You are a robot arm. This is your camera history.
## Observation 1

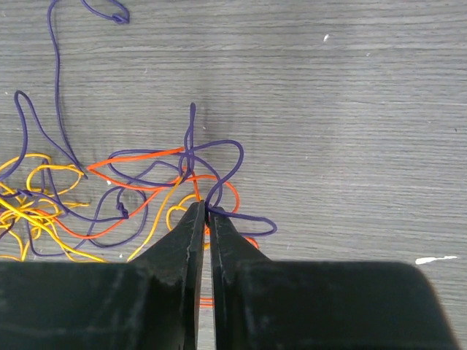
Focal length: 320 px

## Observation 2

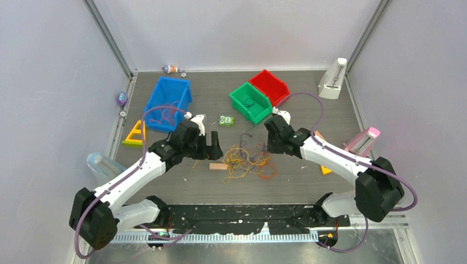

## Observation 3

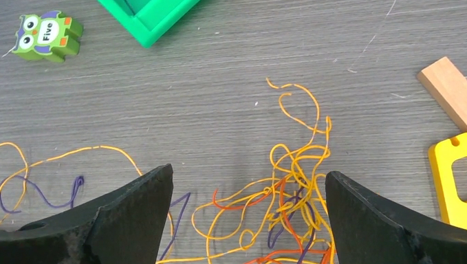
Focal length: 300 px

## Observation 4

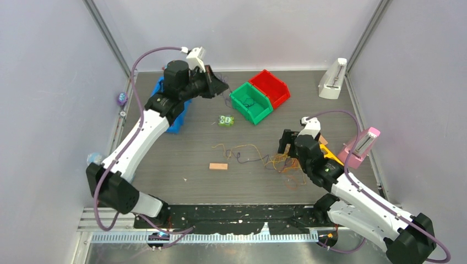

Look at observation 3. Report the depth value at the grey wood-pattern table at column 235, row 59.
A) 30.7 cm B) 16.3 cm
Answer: A
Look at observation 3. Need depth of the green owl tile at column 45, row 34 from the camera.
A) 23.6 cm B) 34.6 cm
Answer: B
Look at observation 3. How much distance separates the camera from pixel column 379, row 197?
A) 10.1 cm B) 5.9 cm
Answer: A
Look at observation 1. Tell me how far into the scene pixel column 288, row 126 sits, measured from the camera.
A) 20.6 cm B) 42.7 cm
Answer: A
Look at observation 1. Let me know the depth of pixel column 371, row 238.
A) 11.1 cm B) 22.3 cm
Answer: B
